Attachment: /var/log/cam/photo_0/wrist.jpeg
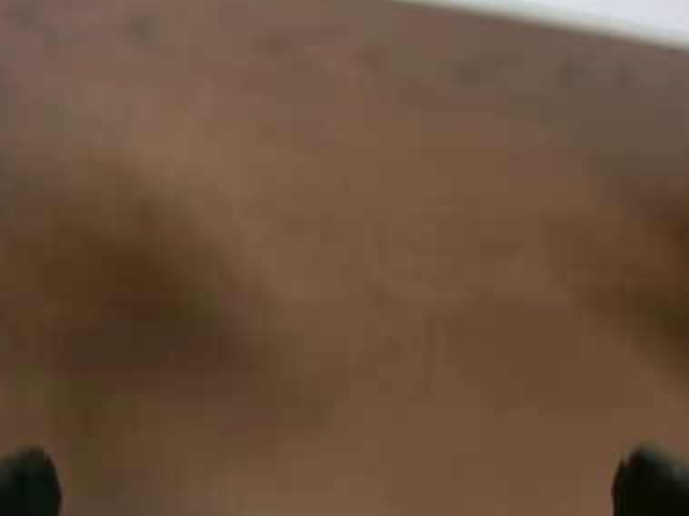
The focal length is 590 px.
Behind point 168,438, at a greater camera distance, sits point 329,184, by 5 in.
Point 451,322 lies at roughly 17 in from the camera.
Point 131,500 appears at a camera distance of 12 in.
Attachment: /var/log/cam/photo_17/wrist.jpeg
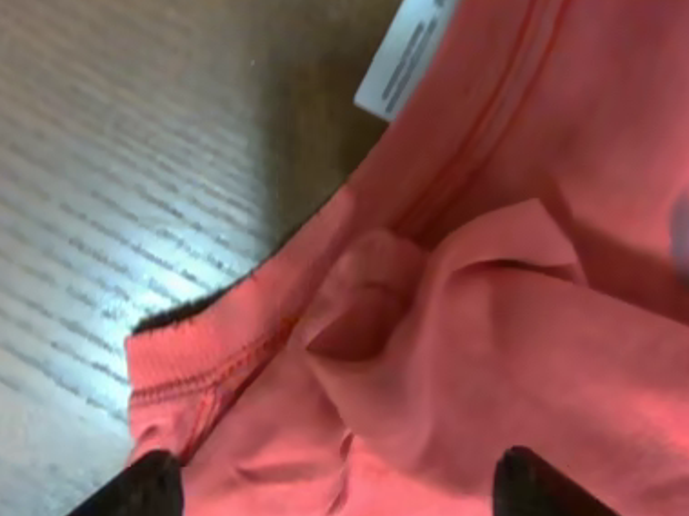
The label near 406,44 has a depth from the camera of 5 in.
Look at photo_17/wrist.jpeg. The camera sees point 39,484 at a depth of 6 in.
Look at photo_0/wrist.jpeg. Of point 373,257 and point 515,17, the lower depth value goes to point 373,257.
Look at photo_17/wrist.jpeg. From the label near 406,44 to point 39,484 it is 6 in.
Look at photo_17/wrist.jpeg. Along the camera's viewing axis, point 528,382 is 6 in out.
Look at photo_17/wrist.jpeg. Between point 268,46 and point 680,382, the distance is 5 in.
